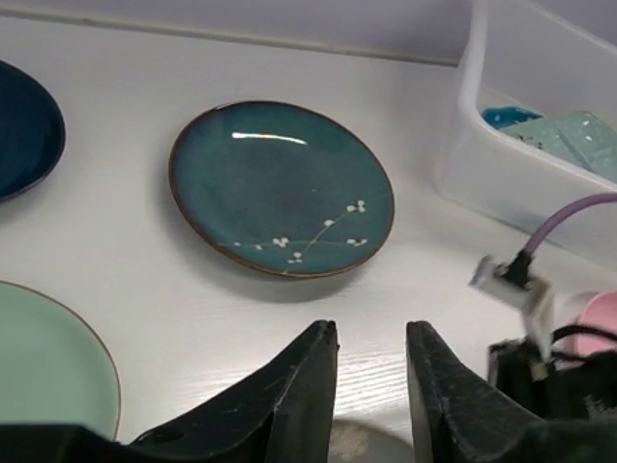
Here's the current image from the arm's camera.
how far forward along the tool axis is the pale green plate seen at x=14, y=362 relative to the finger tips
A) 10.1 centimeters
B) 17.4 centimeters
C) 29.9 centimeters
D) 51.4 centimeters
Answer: A) 10.1 centimeters
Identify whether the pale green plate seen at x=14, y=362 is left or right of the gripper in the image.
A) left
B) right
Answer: A) left
